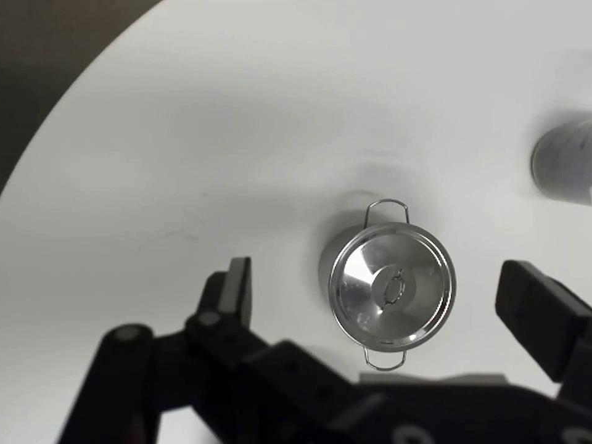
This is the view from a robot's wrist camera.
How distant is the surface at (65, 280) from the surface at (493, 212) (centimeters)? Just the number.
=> 39.4
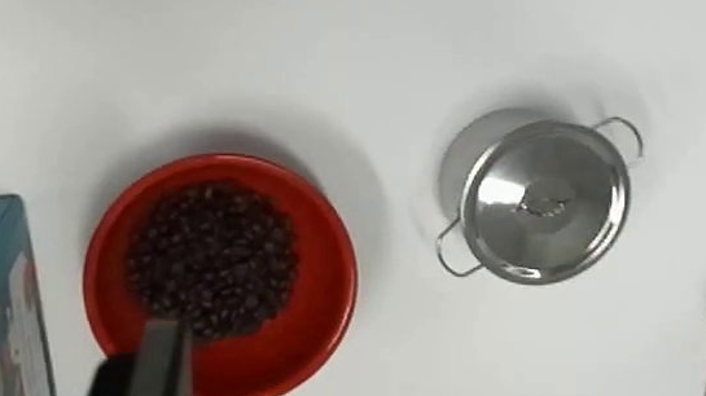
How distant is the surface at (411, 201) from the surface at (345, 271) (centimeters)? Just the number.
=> 7.7
